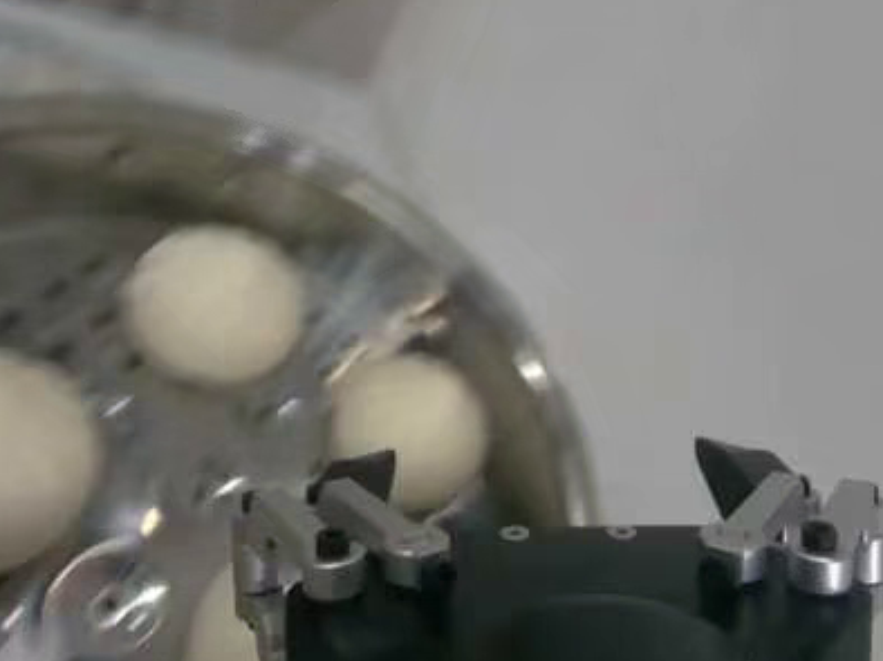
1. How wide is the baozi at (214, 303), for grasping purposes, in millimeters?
Approximately 75 mm
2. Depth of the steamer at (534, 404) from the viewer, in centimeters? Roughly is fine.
Approximately 36 cm
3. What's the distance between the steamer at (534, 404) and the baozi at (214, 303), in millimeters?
Approximately 154 mm
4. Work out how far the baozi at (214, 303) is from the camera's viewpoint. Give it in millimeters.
Approximately 314 mm
